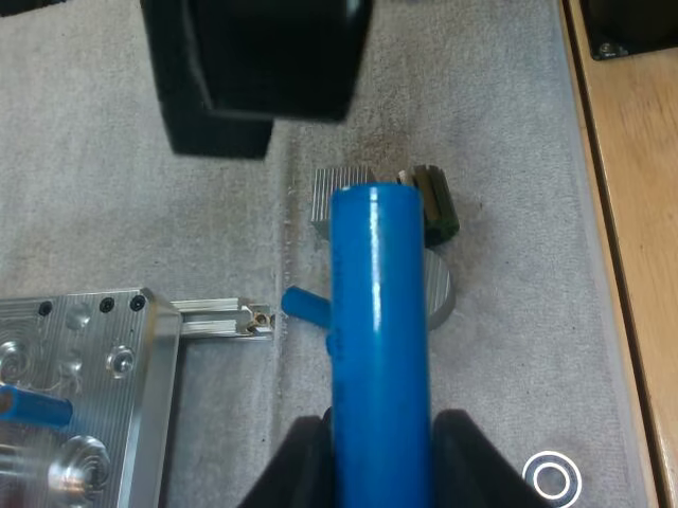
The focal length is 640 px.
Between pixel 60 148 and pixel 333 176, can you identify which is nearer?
pixel 333 176

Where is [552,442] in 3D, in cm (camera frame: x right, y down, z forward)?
(11.0, 9.7, 35.8)

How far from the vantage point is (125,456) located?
1.233 feet

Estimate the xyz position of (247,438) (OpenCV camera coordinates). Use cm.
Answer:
(-6.6, 10.8, 40.7)

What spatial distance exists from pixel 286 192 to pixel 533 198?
17.0 cm

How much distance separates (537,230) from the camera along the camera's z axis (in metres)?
0.40

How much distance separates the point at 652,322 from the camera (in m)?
0.37

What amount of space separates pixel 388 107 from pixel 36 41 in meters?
0.35

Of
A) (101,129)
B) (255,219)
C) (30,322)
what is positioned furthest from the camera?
(101,129)

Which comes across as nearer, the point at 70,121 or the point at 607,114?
the point at 607,114

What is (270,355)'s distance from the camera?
427 millimetres

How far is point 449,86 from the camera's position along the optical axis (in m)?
0.47

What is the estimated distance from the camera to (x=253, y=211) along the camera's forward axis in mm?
467

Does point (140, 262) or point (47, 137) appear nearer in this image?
point (140, 262)

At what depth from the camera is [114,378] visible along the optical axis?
1.289 ft

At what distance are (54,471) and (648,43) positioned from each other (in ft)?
1.51

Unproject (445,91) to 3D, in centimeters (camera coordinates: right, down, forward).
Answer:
(6.7, -12.6, 46.6)

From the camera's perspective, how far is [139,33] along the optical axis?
1.835 ft

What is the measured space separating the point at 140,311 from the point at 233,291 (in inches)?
2.68

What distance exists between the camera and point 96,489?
37.2 centimetres

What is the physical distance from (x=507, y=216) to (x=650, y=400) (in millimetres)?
135

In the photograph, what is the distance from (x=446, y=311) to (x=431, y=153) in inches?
4.72

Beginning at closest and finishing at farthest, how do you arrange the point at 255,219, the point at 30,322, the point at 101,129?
the point at 30,322, the point at 255,219, the point at 101,129
